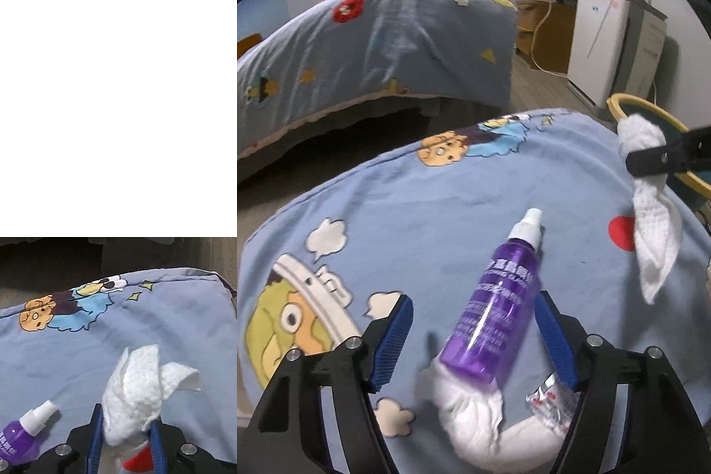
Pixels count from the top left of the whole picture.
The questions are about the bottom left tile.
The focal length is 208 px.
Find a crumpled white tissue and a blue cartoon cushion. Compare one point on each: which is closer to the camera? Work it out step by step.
Crumpled white tissue: at (138, 396), depth ≈ 9.6 cm
Blue cartoon cushion: at (68, 349), depth ≈ 21.9 cm
Depths: 9.6 < 21.9
Closer: crumpled white tissue
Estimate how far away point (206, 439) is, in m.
0.16
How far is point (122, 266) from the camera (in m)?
0.54
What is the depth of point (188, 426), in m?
0.17
